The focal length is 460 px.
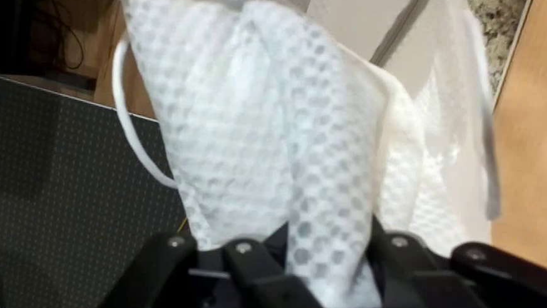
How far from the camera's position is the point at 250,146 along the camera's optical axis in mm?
151

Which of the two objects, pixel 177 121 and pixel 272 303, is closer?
pixel 272 303

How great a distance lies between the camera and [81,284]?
1569mm

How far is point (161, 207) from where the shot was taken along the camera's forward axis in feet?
4.903

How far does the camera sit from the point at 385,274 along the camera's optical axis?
123mm

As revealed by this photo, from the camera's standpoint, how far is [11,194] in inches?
61.77

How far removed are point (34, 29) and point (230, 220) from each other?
161.6 centimetres

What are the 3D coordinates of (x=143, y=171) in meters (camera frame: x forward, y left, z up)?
(1.488, 0.430, -0.057)

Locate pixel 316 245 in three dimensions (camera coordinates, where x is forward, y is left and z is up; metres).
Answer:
(0.123, -0.012, -0.025)

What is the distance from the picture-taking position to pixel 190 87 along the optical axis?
152 mm

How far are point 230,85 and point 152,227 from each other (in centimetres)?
143.3

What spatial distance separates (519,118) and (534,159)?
4.9cm

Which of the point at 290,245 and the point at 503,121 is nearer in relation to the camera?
the point at 290,245

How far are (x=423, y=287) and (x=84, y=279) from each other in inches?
65.89

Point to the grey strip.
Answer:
(402, 21)

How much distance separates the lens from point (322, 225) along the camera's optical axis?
0.126 metres

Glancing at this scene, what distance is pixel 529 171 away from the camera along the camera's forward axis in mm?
534
